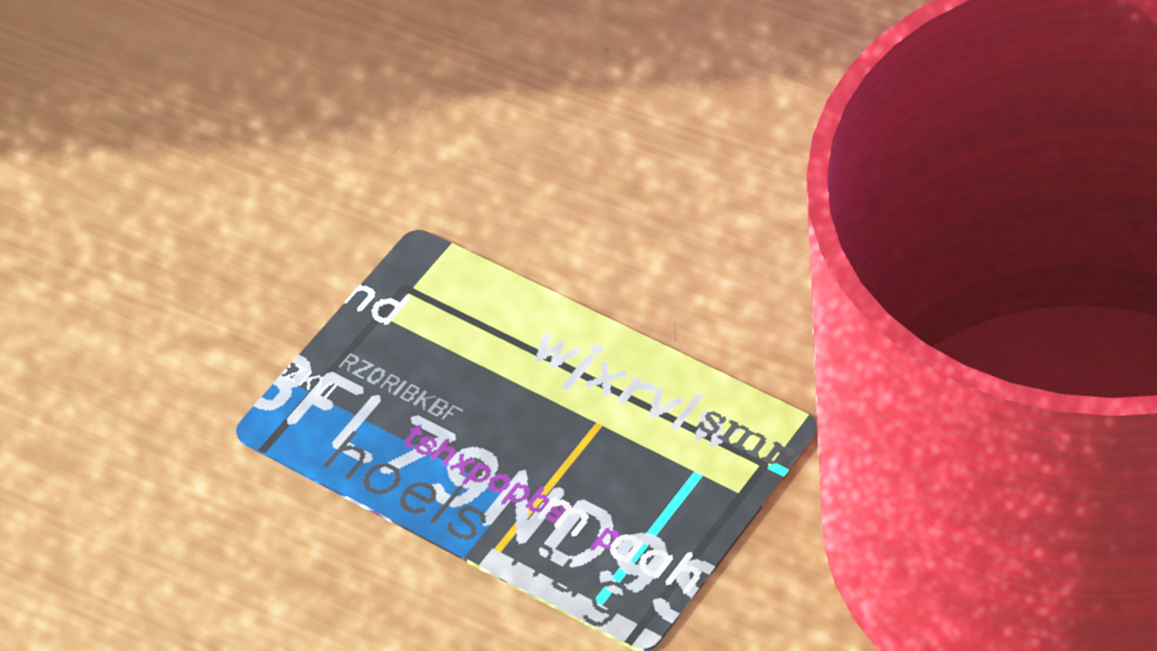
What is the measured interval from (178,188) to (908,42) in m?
0.162

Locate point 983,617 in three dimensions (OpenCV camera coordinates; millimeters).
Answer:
(61, 44, 502)

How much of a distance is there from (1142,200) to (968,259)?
0.099ft

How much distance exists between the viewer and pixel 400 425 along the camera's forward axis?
0.568 metres

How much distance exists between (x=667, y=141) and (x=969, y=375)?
0.505 ft

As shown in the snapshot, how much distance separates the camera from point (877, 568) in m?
0.515

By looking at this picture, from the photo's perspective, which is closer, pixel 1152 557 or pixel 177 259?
pixel 1152 557

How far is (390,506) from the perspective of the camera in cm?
55.8

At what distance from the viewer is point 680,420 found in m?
0.564

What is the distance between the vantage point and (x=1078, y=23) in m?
0.514

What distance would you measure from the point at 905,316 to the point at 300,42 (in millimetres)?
140

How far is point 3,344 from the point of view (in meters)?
0.588

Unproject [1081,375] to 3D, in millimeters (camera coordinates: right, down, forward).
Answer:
(84, 8, 559)

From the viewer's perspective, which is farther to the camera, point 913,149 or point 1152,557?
point 913,149

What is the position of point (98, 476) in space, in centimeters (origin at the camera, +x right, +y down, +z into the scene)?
(-8.2, 2.6, 56.8)

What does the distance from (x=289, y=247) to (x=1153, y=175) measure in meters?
0.156

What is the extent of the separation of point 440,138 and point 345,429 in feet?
0.221

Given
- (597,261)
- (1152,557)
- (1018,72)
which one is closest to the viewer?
(1152,557)

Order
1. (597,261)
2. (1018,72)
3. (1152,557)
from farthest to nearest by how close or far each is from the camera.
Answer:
(597,261)
(1018,72)
(1152,557)

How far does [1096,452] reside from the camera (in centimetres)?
46.1

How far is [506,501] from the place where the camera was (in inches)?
21.91

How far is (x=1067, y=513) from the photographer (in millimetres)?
474
